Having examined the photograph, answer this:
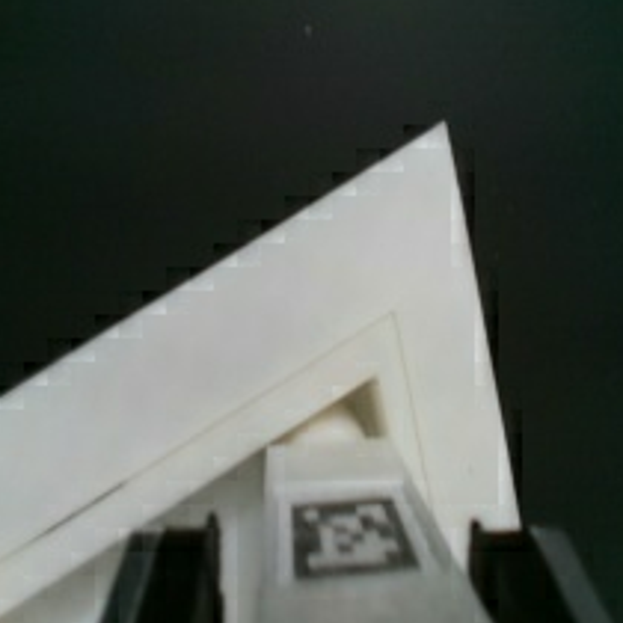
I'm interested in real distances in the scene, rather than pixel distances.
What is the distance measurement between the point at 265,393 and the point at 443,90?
0.247 feet

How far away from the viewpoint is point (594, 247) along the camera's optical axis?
0.15 meters

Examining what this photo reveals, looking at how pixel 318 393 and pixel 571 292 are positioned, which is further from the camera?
pixel 571 292

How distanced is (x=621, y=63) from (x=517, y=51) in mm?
33

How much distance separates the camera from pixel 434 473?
117 millimetres

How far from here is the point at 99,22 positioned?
134mm

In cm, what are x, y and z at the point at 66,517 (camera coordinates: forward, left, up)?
(11.3, 5.8, -2.8)

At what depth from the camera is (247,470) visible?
0.458 feet

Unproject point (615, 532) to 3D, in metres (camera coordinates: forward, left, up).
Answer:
(0.153, -0.099, -0.041)

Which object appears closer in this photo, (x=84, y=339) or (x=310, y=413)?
(x=310, y=413)

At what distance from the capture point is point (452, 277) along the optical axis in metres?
0.12

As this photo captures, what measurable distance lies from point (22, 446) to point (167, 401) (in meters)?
0.03

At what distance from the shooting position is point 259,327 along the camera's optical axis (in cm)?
11.3

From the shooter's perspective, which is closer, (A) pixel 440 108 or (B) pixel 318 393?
(B) pixel 318 393

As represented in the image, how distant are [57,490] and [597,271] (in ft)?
0.52

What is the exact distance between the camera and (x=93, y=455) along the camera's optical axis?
0.11 metres

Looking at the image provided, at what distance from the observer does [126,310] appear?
13.9 centimetres

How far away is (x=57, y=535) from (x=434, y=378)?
93mm

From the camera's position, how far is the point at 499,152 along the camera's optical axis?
0.469 ft

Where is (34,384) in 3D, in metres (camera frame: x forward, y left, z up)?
(0.111, 0.065, -0.010)

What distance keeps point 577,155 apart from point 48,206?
0.518 feet
